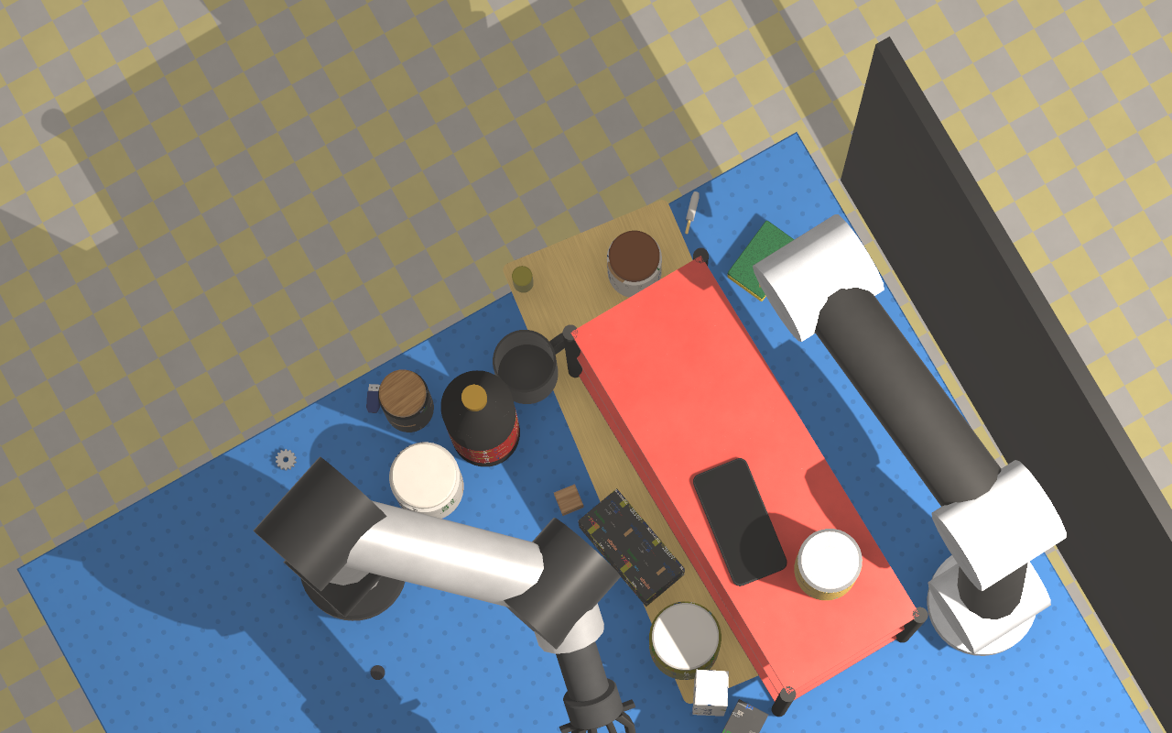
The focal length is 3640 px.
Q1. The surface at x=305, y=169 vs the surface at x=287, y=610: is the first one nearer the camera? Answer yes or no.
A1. no

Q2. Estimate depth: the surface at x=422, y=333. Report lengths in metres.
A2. approximately 5.26 m

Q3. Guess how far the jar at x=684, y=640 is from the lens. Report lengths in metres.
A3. approximately 4.44 m

